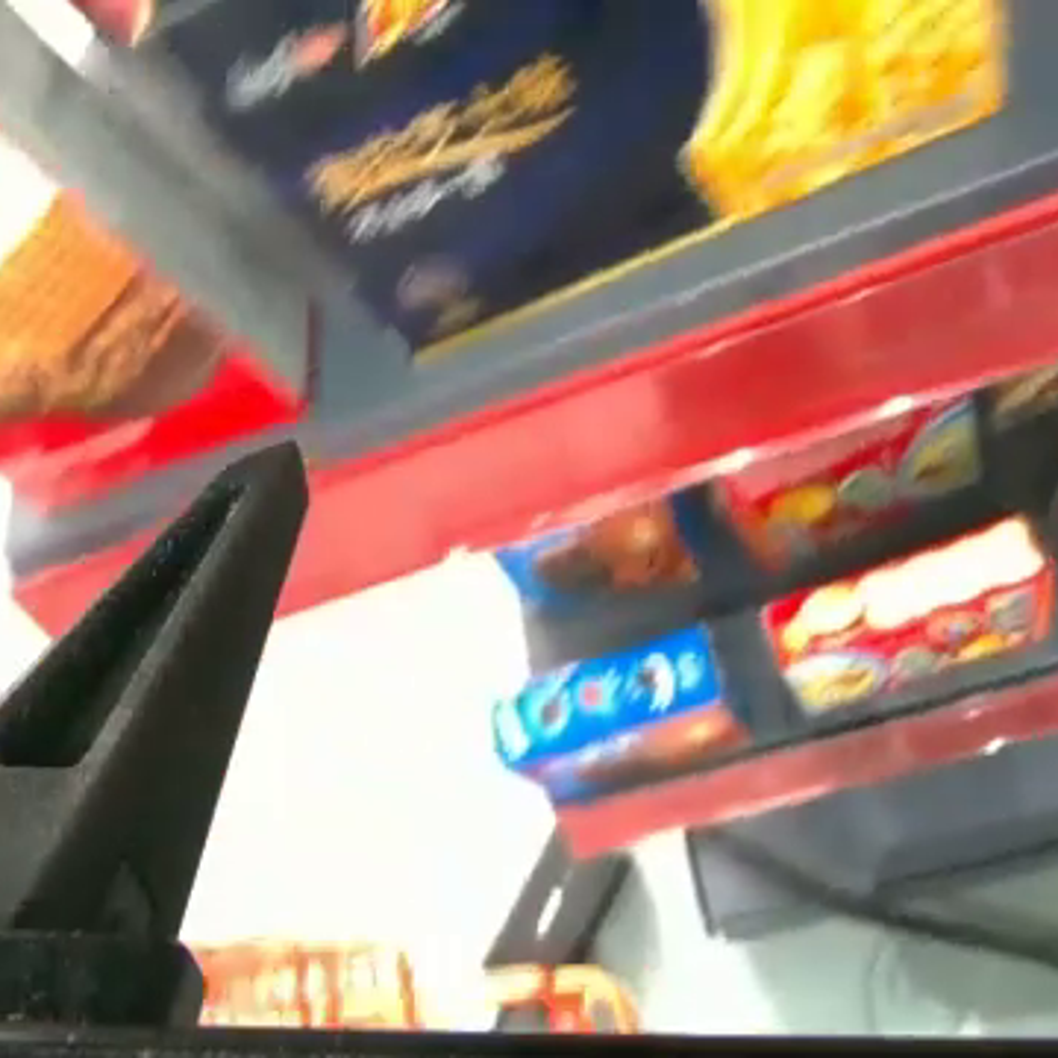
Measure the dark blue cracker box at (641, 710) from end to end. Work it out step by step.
Real size ≈ 12.7 cm
Endpoints: (501, 753), (721, 687)
Apparent size = √((721 - 501)² + (753 - 687)²) = 230 px
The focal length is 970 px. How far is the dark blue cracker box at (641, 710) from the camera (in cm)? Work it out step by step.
Distance = focal length · real size / apparent size = 970 · 12.7 / 230 = 53.6 cm
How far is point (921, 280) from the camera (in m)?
0.221
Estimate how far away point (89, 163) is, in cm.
20.2
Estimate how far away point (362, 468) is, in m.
0.250
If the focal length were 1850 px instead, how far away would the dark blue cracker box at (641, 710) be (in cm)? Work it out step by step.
Distance = focal length · real size / apparent size = 1850 · 12.7 / 230 = 102.2 cm
